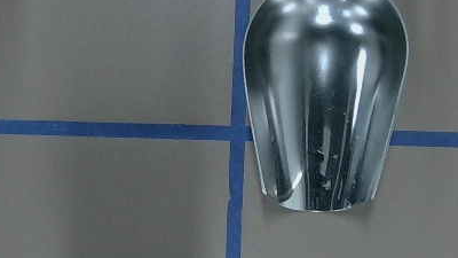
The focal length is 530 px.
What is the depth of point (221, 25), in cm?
35.7
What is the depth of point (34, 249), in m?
0.356
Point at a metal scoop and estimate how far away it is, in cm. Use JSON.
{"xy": [325, 96], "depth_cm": 30.8}
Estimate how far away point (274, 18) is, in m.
0.308
